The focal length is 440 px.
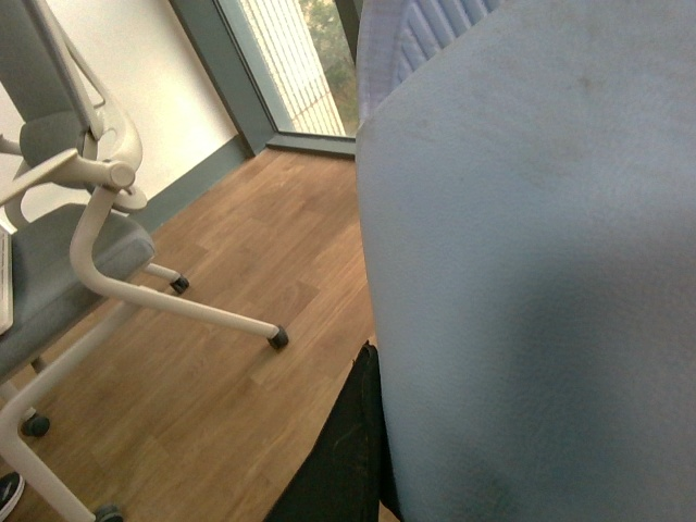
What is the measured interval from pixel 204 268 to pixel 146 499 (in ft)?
2.086

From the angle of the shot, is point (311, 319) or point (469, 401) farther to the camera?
point (311, 319)

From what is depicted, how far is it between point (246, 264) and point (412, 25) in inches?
44.64

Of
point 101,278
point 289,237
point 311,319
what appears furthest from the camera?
point 289,237

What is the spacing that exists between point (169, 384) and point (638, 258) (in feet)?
3.402

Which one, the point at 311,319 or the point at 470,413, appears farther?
the point at 311,319

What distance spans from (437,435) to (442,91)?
0.056m

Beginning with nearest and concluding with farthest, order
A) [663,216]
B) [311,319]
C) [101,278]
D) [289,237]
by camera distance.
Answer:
[663,216] < [101,278] < [311,319] < [289,237]

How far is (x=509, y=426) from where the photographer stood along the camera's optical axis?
65 mm

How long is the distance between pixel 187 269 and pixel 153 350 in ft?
0.937

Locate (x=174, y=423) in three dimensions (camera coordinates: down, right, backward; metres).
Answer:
(0.316, -0.349, -0.870)

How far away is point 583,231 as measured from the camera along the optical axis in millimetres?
61

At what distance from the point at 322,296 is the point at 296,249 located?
0.715 ft

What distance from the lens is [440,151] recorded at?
0.071 meters

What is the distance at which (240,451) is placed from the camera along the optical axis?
76.6cm

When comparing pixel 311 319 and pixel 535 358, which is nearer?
pixel 535 358

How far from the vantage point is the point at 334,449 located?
0.064 metres

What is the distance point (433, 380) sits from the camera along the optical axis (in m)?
0.070

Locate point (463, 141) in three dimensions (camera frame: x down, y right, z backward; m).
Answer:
(-0.020, 0.018, -0.069)

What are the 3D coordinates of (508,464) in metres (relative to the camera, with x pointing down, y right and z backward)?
(0.030, 0.025, -0.066)

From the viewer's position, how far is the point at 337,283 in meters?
1.009

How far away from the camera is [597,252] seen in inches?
2.40

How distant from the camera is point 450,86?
72mm
